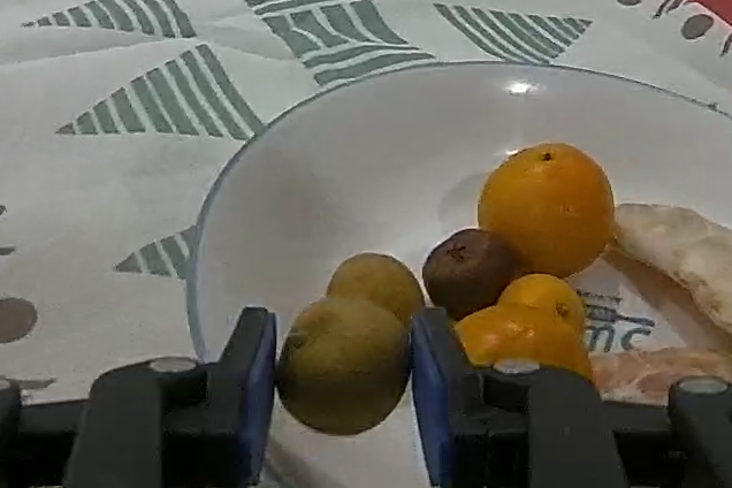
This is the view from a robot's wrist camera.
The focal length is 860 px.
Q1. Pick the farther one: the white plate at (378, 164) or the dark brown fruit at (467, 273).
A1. Farther: the white plate

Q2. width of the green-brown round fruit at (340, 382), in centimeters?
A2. About 2.0 centimeters across.

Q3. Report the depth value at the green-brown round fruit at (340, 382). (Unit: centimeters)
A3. 12.5 centimeters, roughly.

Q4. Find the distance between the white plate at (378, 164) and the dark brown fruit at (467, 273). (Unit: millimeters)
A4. About 53 millimeters apart.

